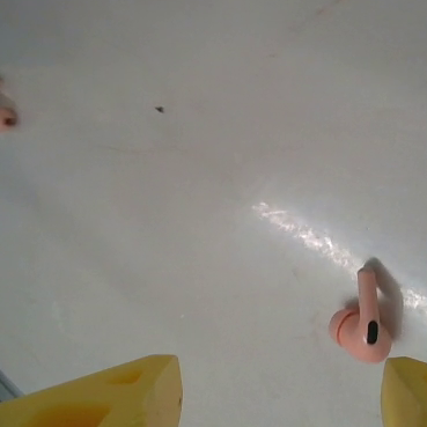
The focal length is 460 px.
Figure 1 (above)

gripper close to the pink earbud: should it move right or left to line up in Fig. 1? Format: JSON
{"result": "right"}

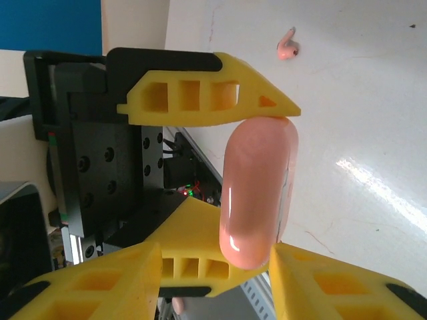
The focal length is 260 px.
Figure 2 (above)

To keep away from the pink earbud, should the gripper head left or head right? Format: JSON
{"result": "left"}

